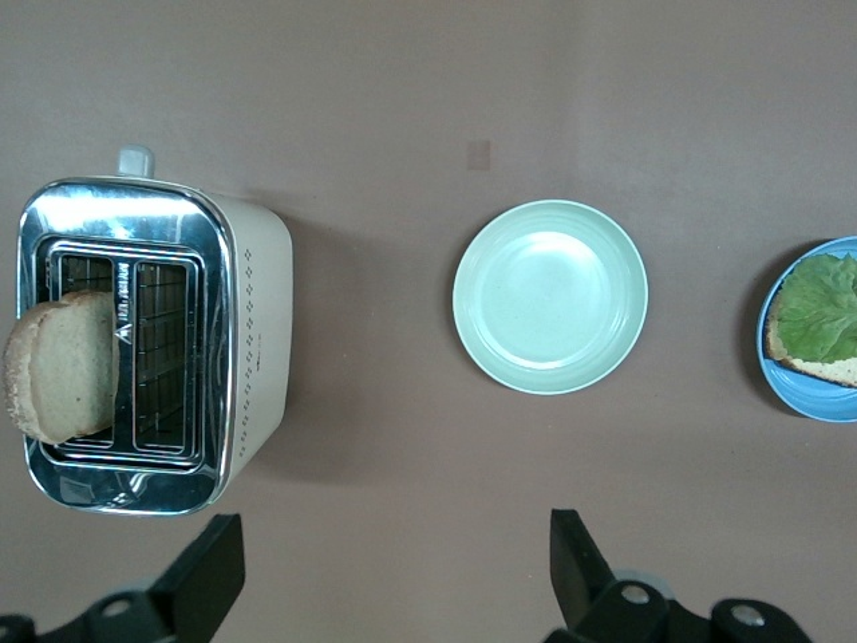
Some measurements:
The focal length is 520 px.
the fingertips are the origin. camera axes are x right, y down, z forward. where is the slice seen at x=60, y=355, in inches?
Answer:
(-9.5, -1.7, 7.2)
Along the camera's axes (x right, y down, z forward), how many inches is the toaster from the gripper's fingertips in x, in y, and in z? Make each value positive if it lies on that axis's positive side of the fingertips.
Answer:
(-6.2, -4.2, 7.7)
